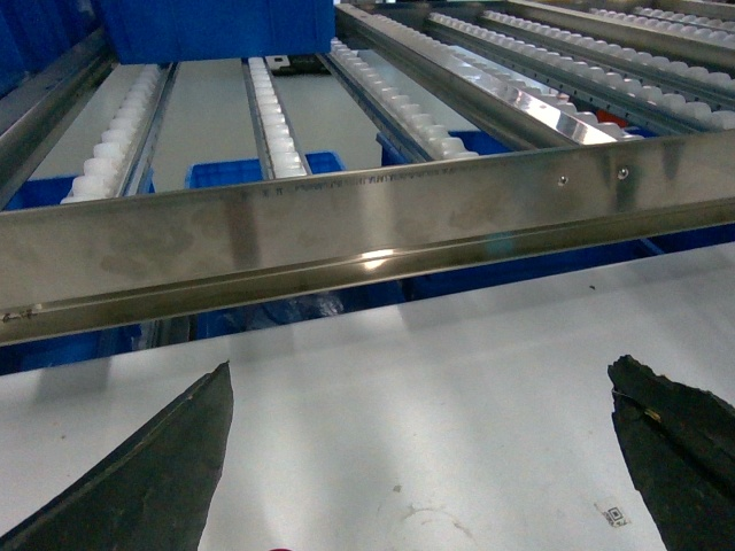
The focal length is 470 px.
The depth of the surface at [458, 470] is 34 cm.
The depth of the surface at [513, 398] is 39 cm.
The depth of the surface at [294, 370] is 40 cm.
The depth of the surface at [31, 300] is 29 cm.
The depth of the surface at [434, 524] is 32 cm.
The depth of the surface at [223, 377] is 10 cm.
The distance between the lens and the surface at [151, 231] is 28 cm.
